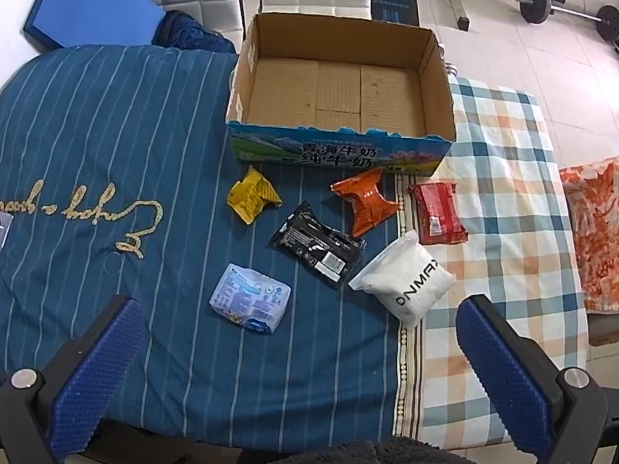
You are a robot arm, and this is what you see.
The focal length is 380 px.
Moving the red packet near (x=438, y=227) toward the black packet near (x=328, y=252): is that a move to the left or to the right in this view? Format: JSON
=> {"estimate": "left"}
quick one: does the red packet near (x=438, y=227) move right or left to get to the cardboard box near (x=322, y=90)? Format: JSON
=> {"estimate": "left"}
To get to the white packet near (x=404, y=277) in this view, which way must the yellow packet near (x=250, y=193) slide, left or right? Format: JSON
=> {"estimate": "right"}
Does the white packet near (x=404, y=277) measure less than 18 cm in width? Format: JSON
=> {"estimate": true}
